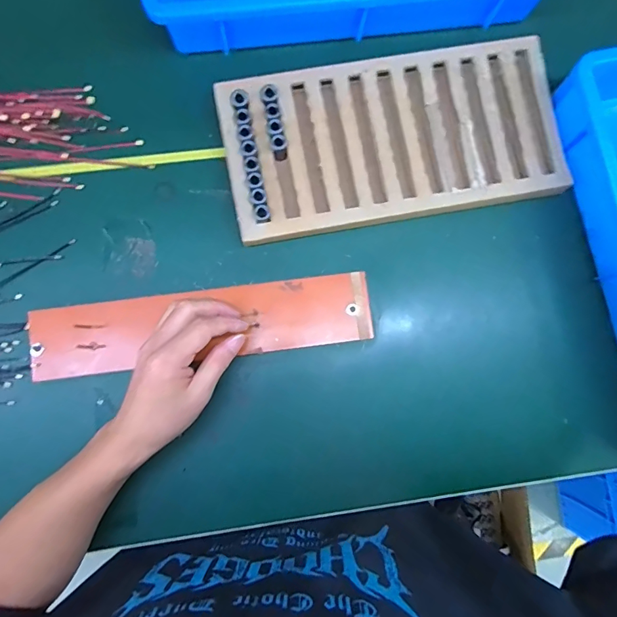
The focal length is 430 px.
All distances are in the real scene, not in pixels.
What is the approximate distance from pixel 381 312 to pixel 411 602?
262mm

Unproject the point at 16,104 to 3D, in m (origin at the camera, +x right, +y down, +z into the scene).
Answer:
(-0.307, -0.214, 0.456)

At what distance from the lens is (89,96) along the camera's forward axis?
0.474 meters

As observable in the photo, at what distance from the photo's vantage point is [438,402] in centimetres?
47.2

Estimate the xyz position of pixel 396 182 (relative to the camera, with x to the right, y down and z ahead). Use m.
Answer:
(0.093, -0.134, 0.460)

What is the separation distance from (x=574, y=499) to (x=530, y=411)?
781 millimetres

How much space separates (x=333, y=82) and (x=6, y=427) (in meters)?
0.486

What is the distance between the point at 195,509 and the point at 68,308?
0.784 feet

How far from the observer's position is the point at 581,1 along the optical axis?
1.830 ft

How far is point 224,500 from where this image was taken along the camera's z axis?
0.434m

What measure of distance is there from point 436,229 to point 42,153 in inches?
16.81

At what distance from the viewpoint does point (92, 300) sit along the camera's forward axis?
17.73 inches

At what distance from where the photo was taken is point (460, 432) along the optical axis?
469 mm

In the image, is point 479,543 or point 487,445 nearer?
point 479,543

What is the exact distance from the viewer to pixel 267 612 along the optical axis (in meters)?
0.272

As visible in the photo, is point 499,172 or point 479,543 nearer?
point 479,543

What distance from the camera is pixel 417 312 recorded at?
1.558ft

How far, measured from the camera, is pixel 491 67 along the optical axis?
0.482 meters

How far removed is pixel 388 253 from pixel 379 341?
0.096m

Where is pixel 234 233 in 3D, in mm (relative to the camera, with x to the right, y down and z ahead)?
(-79, -80, 461)

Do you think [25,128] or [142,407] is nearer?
[142,407]
